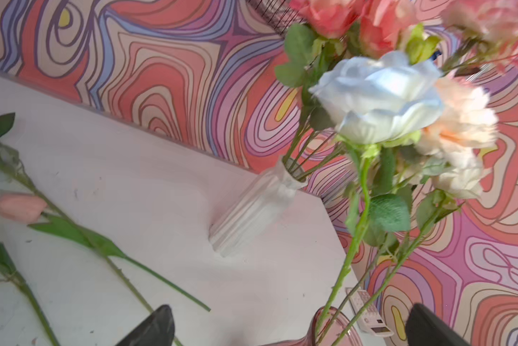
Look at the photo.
the pink bloom seen at <19, 207> lateral side = left
axial distance tip to the white vase (mm) = 316
lateral correction for the white vase = left
measured depth of the pink bloom seen at <19, 207> (mm) = 309
